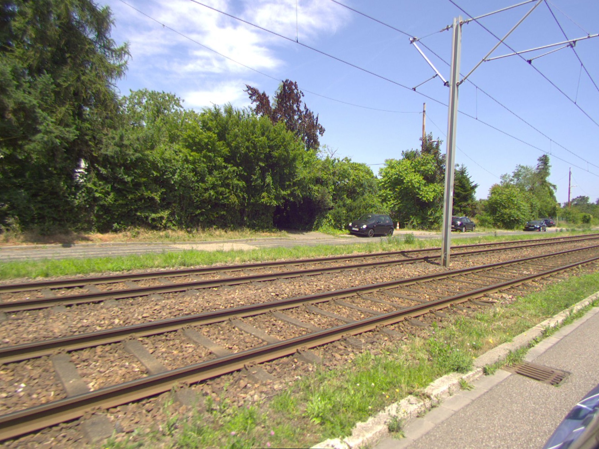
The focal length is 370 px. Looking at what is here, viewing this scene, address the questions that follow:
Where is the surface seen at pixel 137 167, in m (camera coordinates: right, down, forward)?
(-7.06, -2.39, 16.02)

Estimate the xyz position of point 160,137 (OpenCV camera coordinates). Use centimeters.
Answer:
(-762, -457, 2013)

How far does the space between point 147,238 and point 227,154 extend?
19.3ft

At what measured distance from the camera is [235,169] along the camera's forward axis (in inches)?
764

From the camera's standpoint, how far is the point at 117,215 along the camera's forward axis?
1604 centimetres

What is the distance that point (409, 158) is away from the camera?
3447 cm

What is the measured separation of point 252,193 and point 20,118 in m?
10.9

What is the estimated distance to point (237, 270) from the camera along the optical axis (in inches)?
370

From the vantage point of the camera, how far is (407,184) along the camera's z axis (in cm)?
3353

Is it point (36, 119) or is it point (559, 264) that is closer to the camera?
point (36, 119)

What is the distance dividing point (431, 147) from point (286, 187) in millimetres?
18626

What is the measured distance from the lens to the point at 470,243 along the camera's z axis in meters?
19.7

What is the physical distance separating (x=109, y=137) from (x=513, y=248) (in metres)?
18.7

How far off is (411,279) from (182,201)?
1254 cm

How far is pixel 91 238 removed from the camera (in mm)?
14821

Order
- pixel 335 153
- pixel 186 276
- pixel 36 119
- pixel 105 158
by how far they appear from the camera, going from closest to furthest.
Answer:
pixel 186 276 → pixel 36 119 → pixel 105 158 → pixel 335 153

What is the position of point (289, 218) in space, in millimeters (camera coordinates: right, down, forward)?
(-809, -440, 28798)

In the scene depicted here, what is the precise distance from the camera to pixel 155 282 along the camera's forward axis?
7.63 metres

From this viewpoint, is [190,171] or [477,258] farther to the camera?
[190,171]

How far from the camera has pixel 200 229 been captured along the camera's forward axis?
1862cm

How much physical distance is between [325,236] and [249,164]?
6.30 m

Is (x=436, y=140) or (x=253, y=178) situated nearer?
(x=253, y=178)

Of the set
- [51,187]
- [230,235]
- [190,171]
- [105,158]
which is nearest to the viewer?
[51,187]
